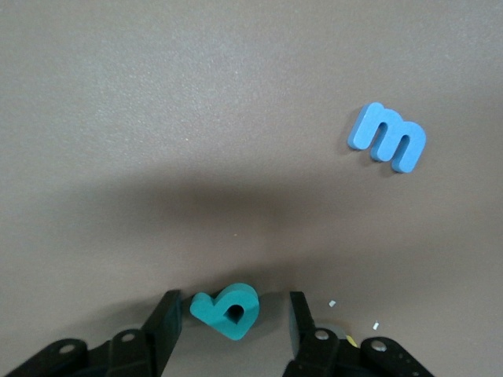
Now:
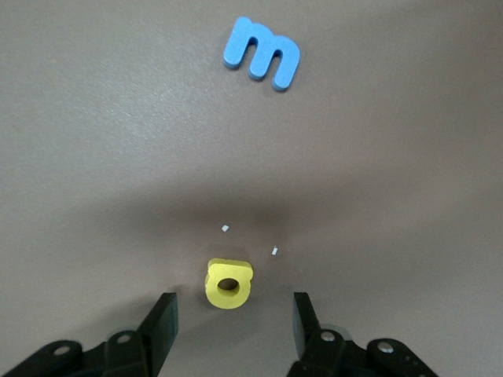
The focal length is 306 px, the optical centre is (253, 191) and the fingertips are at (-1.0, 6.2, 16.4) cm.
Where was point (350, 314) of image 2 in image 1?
out of view
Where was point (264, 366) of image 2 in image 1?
out of view
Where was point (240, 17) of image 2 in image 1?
[373, 103]
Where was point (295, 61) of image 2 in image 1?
[421, 147]
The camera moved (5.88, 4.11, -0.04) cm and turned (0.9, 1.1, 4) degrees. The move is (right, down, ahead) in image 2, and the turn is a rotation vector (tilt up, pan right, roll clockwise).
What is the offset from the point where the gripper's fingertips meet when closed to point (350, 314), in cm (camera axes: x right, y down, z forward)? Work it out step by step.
Same point in image 1: out of view, so can't triangulate
Depth ≈ 18.4 cm
Right of the camera = (x - centre x) * depth / focal length = (350 - 253) * 18.4 / 306 = 5.8 cm
Down from the camera = (y - centre y) * depth / focal length = (314 - 191) * 18.4 / 306 = 7.4 cm
From the fingertips = (right, down, depth) - fingertips = (5.8, 7.4, 18.4) - (-1.0, 6.2, 16.4) = (6.8, 1.2, 2.0) cm
Between the fingers? no
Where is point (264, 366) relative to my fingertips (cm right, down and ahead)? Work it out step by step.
Same point in image 1: out of view, so can't triangulate
Depth ≈ 17.8 cm
Right of the camera = (x - centre x) * depth / focal length = (264 - 253) * 17.8 / 306 = 0.6 cm
Down from the camera = (y - centre y) * depth / focal length = (366 - 191) * 17.8 / 306 = 10.2 cm
From the fingertips = (right, down, depth) - fingertips = (0.6, 10.2, 17.8) - (-1.0, 6.2, 16.4) = (1.6, 4.0, 1.4) cm
Between the fingers? no
